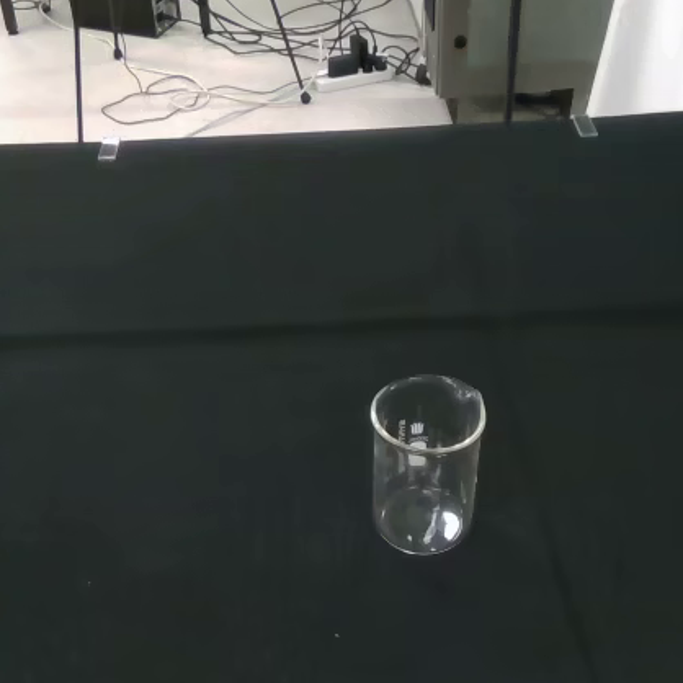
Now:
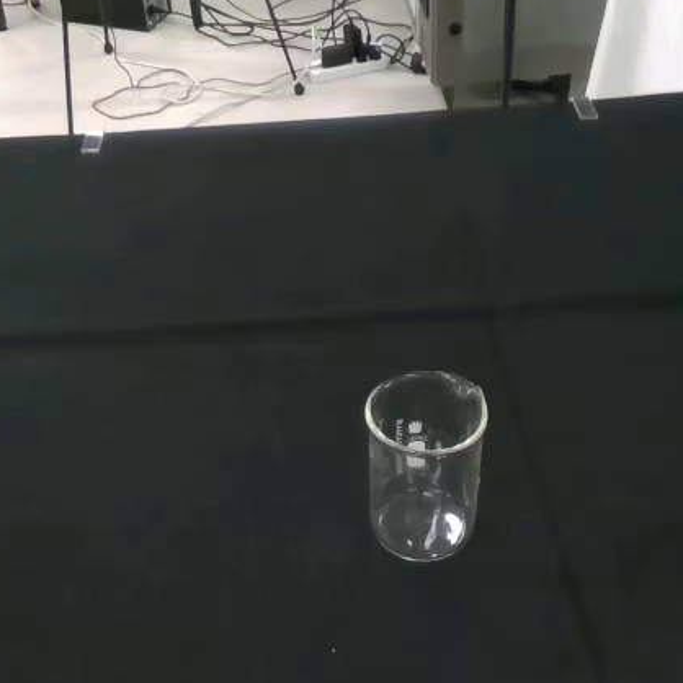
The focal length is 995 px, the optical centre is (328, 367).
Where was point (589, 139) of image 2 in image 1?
[590, 156]
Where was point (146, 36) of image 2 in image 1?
[155, 43]
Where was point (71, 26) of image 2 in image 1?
[81, 32]
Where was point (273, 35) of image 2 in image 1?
[280, 44]
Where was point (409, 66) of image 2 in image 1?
[414, 77]
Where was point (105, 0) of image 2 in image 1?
[115, 6]
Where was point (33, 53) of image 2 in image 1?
[43, 57]
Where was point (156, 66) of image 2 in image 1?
[164, 72]
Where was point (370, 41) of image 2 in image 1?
[376, 52]
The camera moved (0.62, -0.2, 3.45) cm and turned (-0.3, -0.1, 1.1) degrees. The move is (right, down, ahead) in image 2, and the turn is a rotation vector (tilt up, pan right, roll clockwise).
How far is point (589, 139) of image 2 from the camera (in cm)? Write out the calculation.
In image 1: (590, 156)
Lens distortion: small
Without the rotation = (590, 156) rotated by (0.3, 0.1, -1.1) degrees = (588, 145)
Parallax in y = 145 - 139 = 6 px, too small to triangulate
Depth by eye ~ 97.6 cm
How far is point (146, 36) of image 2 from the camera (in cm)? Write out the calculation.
In image 1: (155, 43)
Lens distortion: small
Without the rotation = (155, 43) rotated by (0.3, 0.1, -1.1) degrees = (150, 41)
Parallax in y = 41 - 36 = 5 px, too small to triangulate
Depth by eye ~ 288.7 cm
